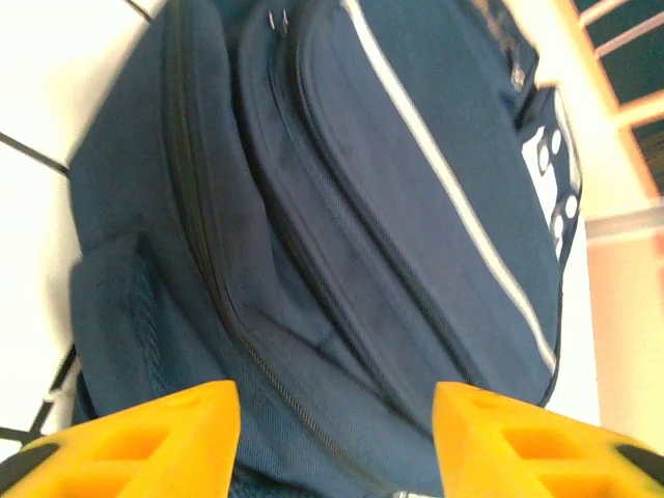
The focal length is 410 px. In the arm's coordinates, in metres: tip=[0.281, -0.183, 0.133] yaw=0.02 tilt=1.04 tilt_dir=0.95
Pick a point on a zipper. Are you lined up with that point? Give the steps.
Zipper: at (185, 182)
Spot straight below the gripper: (264, 396)
Gap right in the picture: about -0.017 m
Gap up in the picture: about 0.070 m
Picture right, in the arm's axes = (cos(yaw), sin(yaw)) = (cos(0.02), sin(0.02)) = (1.000, 0.020)
Picture up, in the arm's axes = (-sin(yaw), cos(yaw)) = (-0.020, 1.000)
Move = gap right * picture right + gap up * picture up = -0.017 * (1.000, 0.020) + 0.070 * (-0.020, 1.000) = (-0.018, 0.070) m
New position = tip + move = (0.281, -0.183) + (-0.018, 0.070) = (0.263, -0.113) m
Length of the move = sqrt((-0.018)^2 + 0.070^2) = 0.072 m
Lined up (within 0.02 m)? 0.072 >= 0.02, so no
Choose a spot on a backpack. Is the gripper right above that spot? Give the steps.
Backpack: at (319, 223)
Spot straight below the gripper: (264, 396)
Gap right in the picture: about 0.028 m
Gap up in the picture: about 0.061 m
Picture right, in the arm's axes = (cos(yaw), sin(yaw)) = (cos(0.02), sin(0.02)) = (1.000, 0.020)
Picture up, in the arm's axes = (-sin(yaw), cos(yaw)) = (-0.020, 1.000)
Move = gap right * picture right + gap up * picture up = 0.028 * (1.000, 0.020) + 0.061 * (-0.020, 1.000) = (0.027, 0.062) m
New position = tip + move = (0.281, -0.183) + (0.027, 0.062) = (0.308, -0.121) m
Length of the move = sqrt(0.027^2 + 0.062^2) = 0.068 m
Lined up (within 0.02 m)? 0.068 >= 0.02, so no
